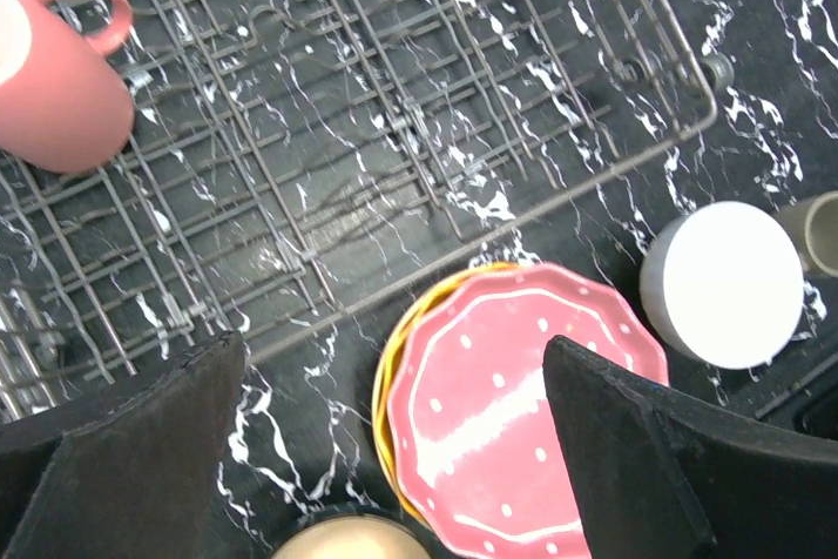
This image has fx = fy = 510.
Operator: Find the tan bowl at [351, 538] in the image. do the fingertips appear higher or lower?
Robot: The fingertips are higher in the image.
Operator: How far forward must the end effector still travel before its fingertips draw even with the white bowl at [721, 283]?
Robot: Estimated 146 mm.
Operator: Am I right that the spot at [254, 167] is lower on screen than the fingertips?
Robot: No.
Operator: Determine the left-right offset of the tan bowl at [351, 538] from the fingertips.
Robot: 26 mm to the left, roughly.
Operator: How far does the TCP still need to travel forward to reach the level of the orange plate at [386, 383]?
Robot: Around 74 mm to go.
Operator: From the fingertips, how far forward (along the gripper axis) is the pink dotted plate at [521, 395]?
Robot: That'd be 78 mm.
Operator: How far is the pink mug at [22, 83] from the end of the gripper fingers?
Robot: The pink mug at [22, 83] is 232 mm away.
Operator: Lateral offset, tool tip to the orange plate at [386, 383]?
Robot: About 6 mm to the left, I think.
